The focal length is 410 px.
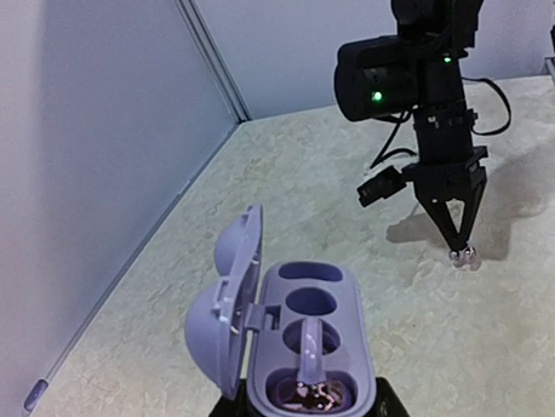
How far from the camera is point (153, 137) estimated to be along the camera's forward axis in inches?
31.78

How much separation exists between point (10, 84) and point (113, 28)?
0.827 feet

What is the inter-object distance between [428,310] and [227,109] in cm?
76.7

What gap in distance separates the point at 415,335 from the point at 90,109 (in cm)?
63.4

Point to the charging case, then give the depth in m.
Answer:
(310, 372), 0.078 m

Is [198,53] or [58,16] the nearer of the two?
[58,16]

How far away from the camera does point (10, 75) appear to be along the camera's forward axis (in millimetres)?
543

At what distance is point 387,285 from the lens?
1.461 ft

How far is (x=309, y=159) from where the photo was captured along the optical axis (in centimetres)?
72.5

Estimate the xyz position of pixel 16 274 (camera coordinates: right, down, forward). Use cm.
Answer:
(-40.7, 10.7, 55.1)

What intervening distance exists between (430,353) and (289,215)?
12.63 inches

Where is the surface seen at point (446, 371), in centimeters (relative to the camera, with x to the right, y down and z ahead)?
(15.2, 15.2, 33.7)

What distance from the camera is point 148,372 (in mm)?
487

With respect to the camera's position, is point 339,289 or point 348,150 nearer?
point 339,289

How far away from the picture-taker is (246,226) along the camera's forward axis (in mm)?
104

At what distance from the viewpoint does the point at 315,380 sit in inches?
3.05

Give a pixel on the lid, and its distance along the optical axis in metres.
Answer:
(224, 306), 0.076 metres

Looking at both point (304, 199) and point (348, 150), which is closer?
point (304, 199)

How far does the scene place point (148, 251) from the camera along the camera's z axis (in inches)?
28.00
